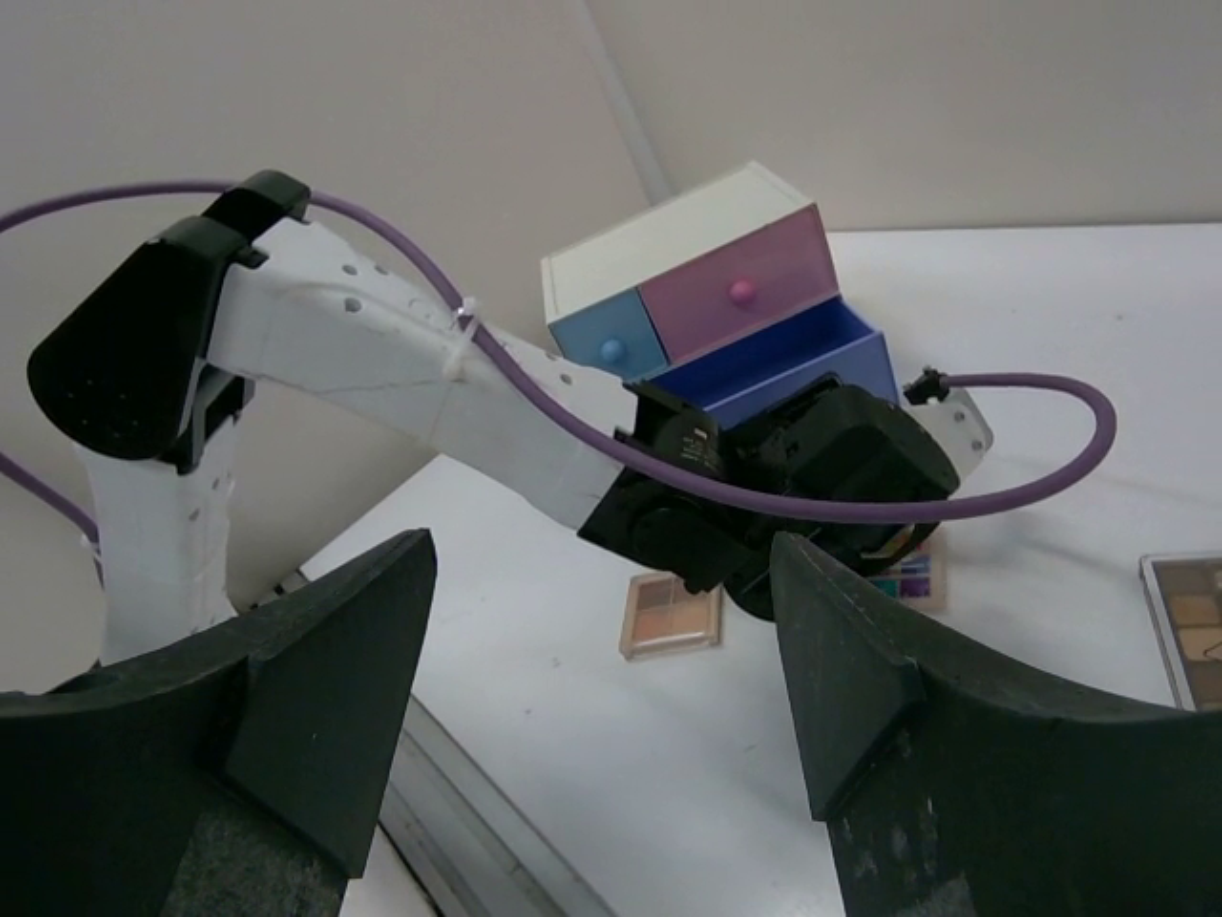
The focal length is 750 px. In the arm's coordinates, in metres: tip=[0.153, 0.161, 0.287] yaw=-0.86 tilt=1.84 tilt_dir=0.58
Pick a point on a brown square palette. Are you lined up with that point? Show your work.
Brown square palette: at (1180, 583)
Spot straight below the gripper: below the picture
Gap right in the picture ≈ 0.196 m
Gap up in the picture ≈ 0.171 m
Picture right, in the arm's axes = (cos(yaw), sin(yaw)) = (cos(-0.86), sin(-0.86)) = (0.652, -0.758)
Picture up, in the arm's axes = (-sin(yaw), cos(yaw)) = (0.758, 0.652)
Move = gap right × picture right + gap up × picture up = 0.196 × (0.652, -0.758) + 0.171 × (0.758, 0.652) = (0.257, -0.037) m
Target = tip + move = (0.153, 0.161) + (0.257, -0.037) = (0.410, 0.124) m
Distance to move = √(0.257² + (-0.037)²) = 0.260 m
Lined up (within 0.02 m)? 0.260 ≥ 0.02, so no
